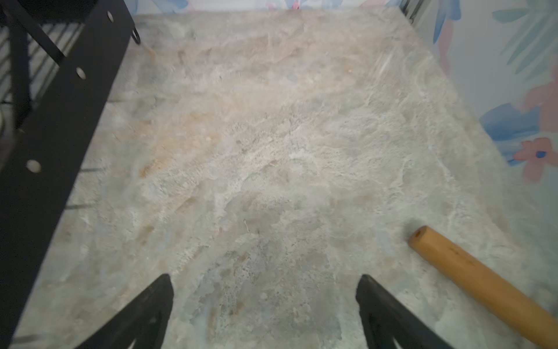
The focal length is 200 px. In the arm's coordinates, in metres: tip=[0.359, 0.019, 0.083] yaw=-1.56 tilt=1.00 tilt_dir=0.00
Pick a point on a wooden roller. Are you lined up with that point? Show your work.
Wooden roller: pixel (471, 271)
Going straight down, the gripper lands at: (266, 291)
Offset right in the picture ~ 0.155 m
Offset up in the picture ~ 0.013 m
Picture right, in the arm's axes = (cos(yaw), sin(yaw)) = (cos(-1.56), sin(-1.56)) = (0.011, -1.000)
Picture up, in the arm's axes = (-sin(yaw), cos(yaw)) = (1.000, 0.011)
Move = offset right * picture right + offset up * picture up = 0.155 * (0.011, -1.000) + 0.013 * (1.000, 0.011) = (0.015, -0.155) m
Goal = tip + move = (0.359, 0.019) + (0.015, -0.155) = (0.374, -0.136) m
Length of the move = sqrt(0.015**2 + (-0.155)**2) = 0.156 m
Lined up (within 0.02 m)? 0.156 >= 0.02, so no
